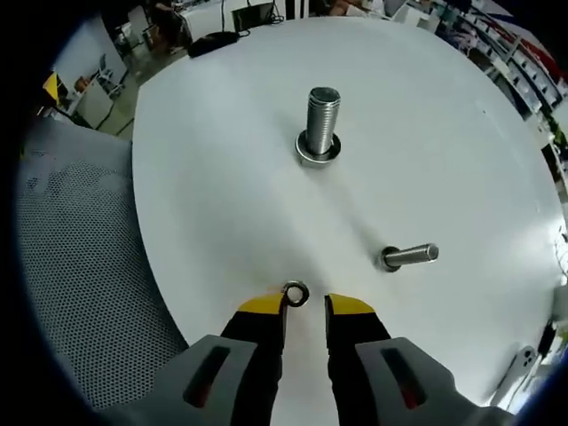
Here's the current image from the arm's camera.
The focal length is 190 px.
For pixel (325, 210) versus pixel (212, 117), the deeper object is pixel (212, 117).
From where the picture was taken, pixel (417, 234) is about 6 in away.
Pixel (270, 72) appears at a camera distance of 8 in.
Looking at pixel (422, 206) and pixel (340, 127), the one further back is pixel (340, 127).
As the crow flies, pixel (417, 234) to pixel (422, 206) is 1 in.
